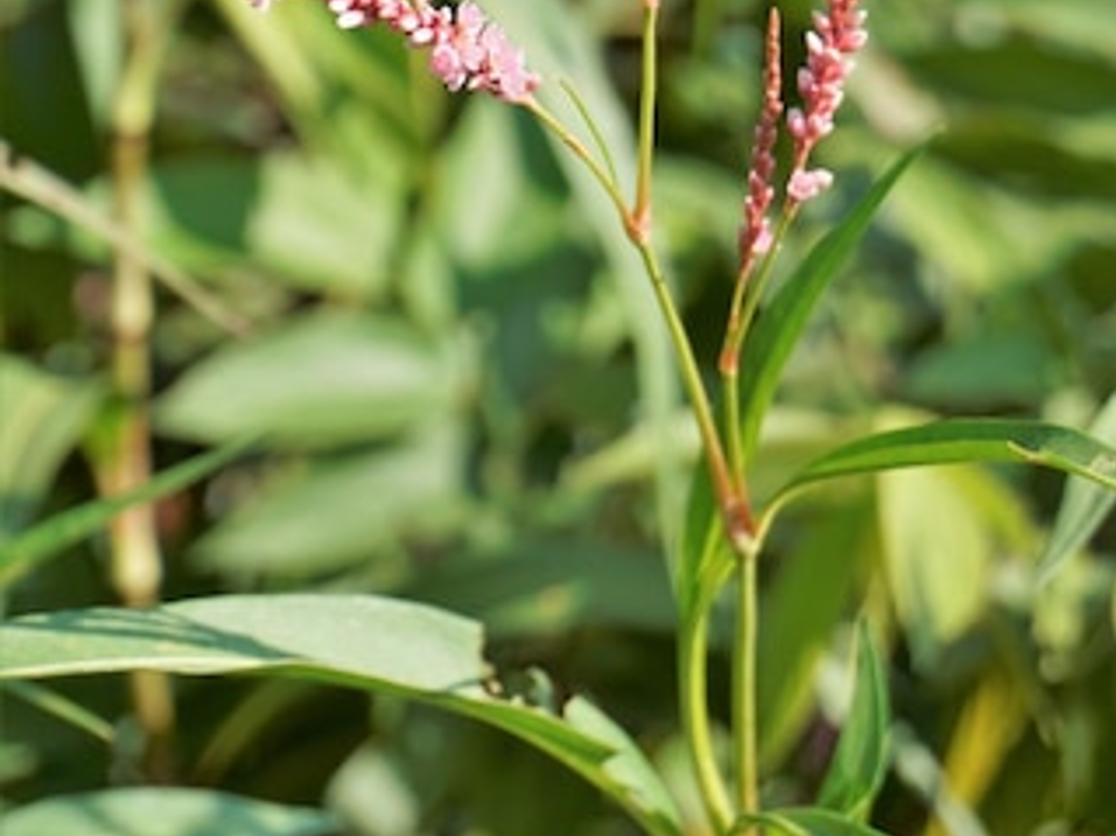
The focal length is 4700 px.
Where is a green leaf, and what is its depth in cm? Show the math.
Pixel: (771, 369)
Edges: (687, 603), (911, 152)
Apparent size = √((911 - 687)² + (603 - 152)²) = 504 px
True size ≈ 4.8 cm
Depth = focal length · true size / apparent size = 4700 · 4.8 / 504 = 44.8 cm
